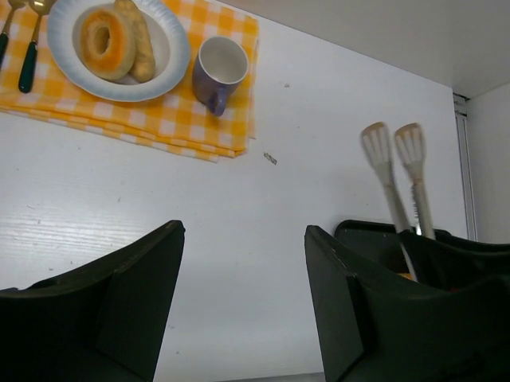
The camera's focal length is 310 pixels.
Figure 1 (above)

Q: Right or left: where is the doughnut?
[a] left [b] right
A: a
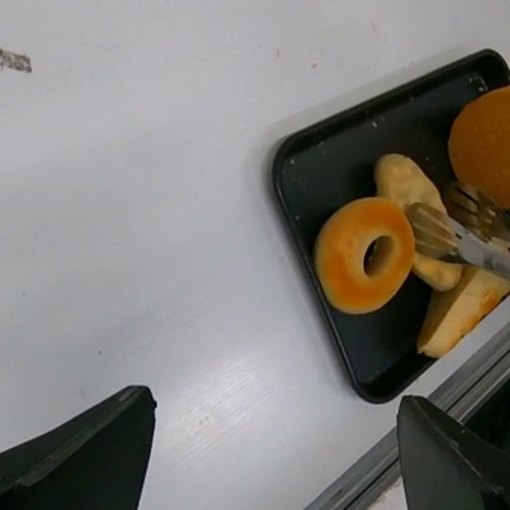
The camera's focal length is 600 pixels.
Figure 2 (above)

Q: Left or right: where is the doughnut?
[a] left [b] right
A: b
